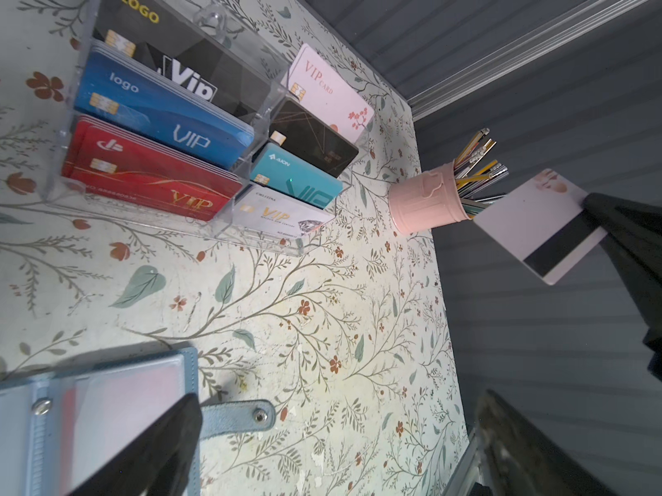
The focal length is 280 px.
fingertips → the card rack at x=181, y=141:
172 millimetres
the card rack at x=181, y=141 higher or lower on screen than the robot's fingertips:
higher
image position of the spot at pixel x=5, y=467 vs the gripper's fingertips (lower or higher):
lower
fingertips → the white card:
157 millimetres
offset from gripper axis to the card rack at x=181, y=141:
97 millimetres left / 65 millimetres up
